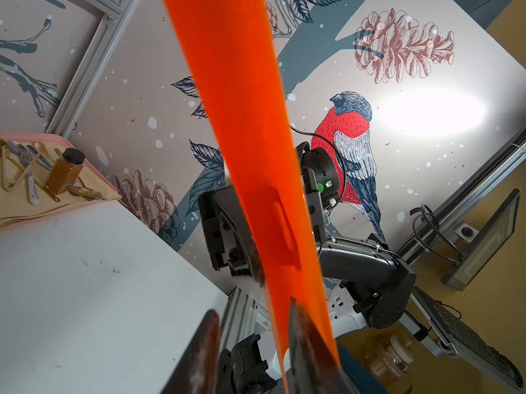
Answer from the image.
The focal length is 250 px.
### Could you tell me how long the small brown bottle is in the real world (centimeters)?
11.6

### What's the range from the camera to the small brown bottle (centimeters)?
58.3

